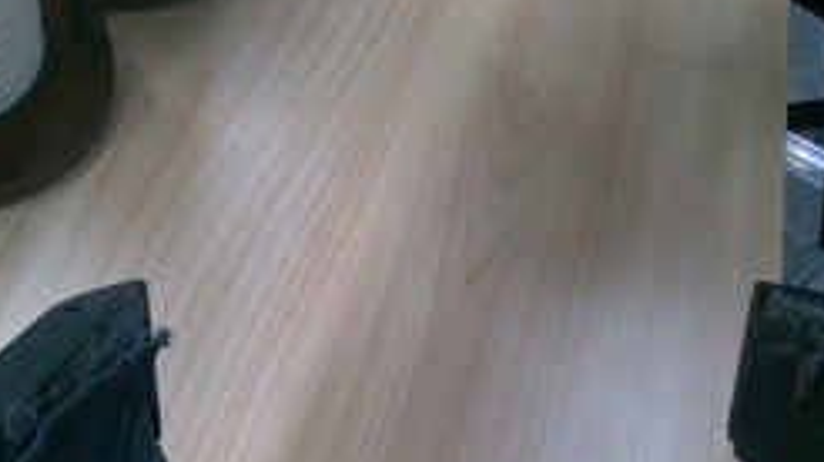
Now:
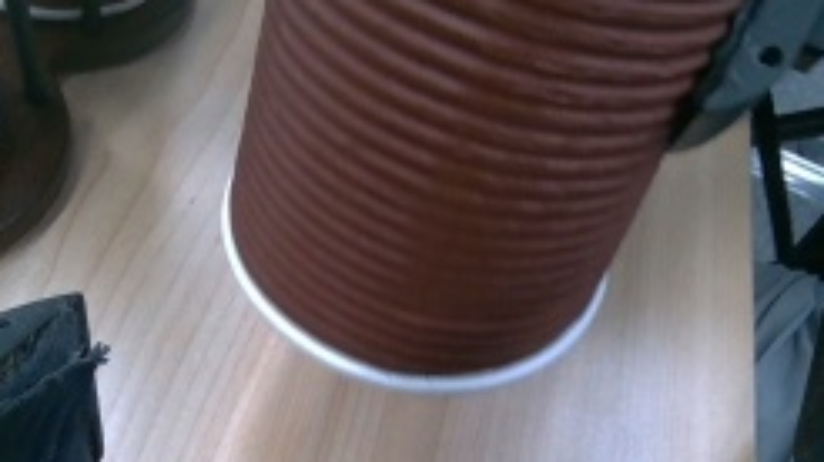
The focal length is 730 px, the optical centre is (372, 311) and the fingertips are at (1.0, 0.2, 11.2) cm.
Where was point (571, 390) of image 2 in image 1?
[600, 355]
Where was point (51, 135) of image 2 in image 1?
[96, 73]
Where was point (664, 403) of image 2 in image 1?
[691, 372]
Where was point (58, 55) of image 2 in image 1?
out of view
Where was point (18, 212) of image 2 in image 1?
[62, 148]
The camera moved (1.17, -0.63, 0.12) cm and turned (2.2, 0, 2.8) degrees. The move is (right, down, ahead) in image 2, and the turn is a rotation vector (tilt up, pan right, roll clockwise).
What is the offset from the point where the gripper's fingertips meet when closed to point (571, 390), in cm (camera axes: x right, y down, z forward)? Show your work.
In image 1: (600, 355)
Lens distortion: small
Without the rotation = (600, 355) rotated by (-2.2, 0, -2.8) degrees = (603, 372)
Parallax in x = 603 − 571 = 32 px
Pixels from centre = 603 − 372 = 231 px
Depth = (focal length × move right − pixels from centre × move ahead) ÷ parallax = (730 × 1.17 − 231 × 0.12) ÷ 32 = (854.1 − 27.72) ÷ 32 = 826.38 ÷ 32 = 25.8 cm
Right of the camera = (x − centre x) × depth ÷ focal length = (571 − 372) × 25.8 ÷ 730 = 7.0 cm
Down from the camera = (y − centre y) × depth ÷ focal length = (390 − 311) × 25.8 ÷ 730 = 2.8 cm
From the fingertips = (right, down, depth) − fingertips = (7.0, 2.8, 25.8) − (1.0, 0.2, 11.2) = (6.0, 2.6, 14.6) cm
Is that point where the fingertips would close? no
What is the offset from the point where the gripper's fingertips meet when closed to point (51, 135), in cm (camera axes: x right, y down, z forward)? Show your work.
In image 1: (96, 73)
Lens distortion: small
Without the rotation = (96, 73) rotated by (-2.2, 0, -2.8) degrees = (89, 117)
Parallax in x = 89 − 51 = 38 px
Pixels from centre = 89 − 372 = -283 px
Depth = (focal length × move right − pixels from centre × move ahead) ÷ parallax = (730 × 1.17 − (-283) × 0.12) ÷ 38 = (854.1 − (-33.96)) ÷ 38 = 888.06 ÷ 38 = 23.4 cm
Right of the camera = (x − centre x) × depth ÷ focal length = (51 − 372) × 23.4 ÷ 730 = -10.3 cm
Down from the camera = (y − centre y) × depth ÷ focal length = (135 − 311) × 23.4 ÷ 730 = -5.6 cm
From the fingertips = (right, down, depth) − fingertips = (-10.3, -5.6, 23.4) − (1.0, 0.2, 11.2) = (-11.3, -5.8, 12.2) cm
Is that point where the fingertips would close? no
